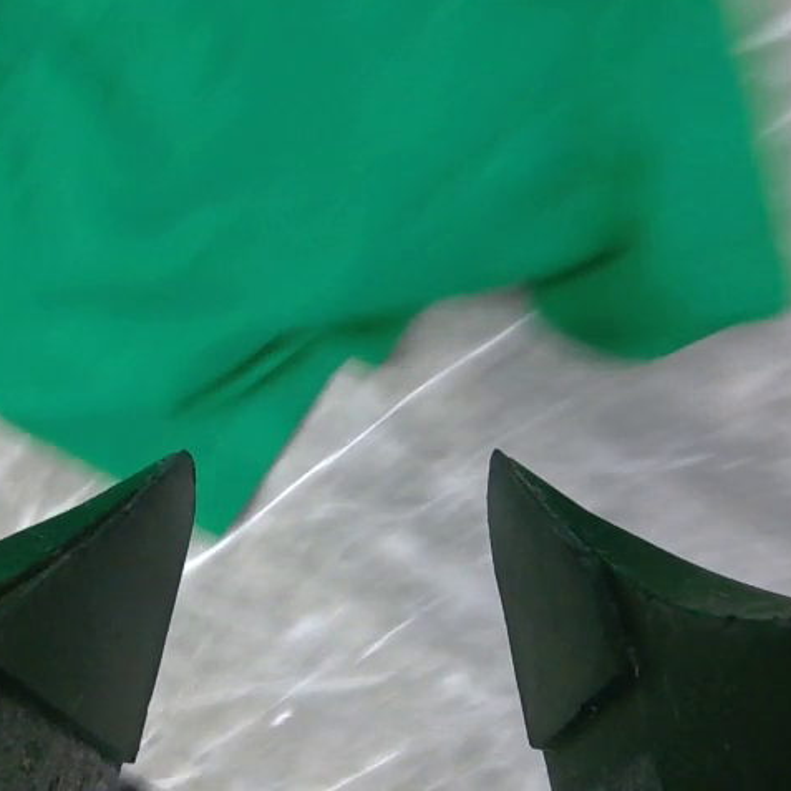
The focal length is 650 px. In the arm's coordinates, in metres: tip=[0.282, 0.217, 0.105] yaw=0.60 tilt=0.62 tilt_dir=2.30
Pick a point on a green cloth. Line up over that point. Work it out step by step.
Green cloth: at (146, 209)
Where the gripper would land: (373, 372)
Error right in the image ~ -0.079 m
Error up in the image ~ 0.059 m
Image right, in the arm's axes = (cos(yaw), sin(yaw)) = (cos(0.60), sin(0.60)) = (0.825, 0.565)
Image up, in the arm's axes = (-sin(yaw), cos(yaw)) = (-0.565, 0.825)
Move = error right * image right + error up * image up = -0.079 * (0.825, 0.565) + 0.059 * (-0.565, 0.825) = (-0.099, 0.004) m
Target = tip + move = (0.282, 0.217) + (-0.099, 0.004) = (0.183, 0.221) m
Length of the move = sqrt((-0.099)**2 + 0.004**2) = 0.099 m
Lined up already (within 0.02 m)? 0.099 >= 0.02, so no
